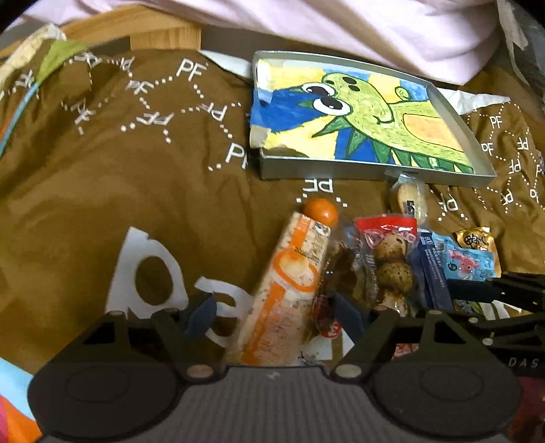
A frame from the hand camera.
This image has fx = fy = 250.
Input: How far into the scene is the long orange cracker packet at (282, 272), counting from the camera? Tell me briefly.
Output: It's 159 mm away.
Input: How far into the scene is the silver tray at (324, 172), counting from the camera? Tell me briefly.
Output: It's 253 mm away.
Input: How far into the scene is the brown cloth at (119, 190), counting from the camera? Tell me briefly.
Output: It's 148 mm away.
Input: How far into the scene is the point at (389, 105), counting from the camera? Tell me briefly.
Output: It's 348 mm away.
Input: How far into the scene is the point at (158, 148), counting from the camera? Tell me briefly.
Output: It's 192 mm away.
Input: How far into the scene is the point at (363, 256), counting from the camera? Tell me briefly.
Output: It's 196 mm away.
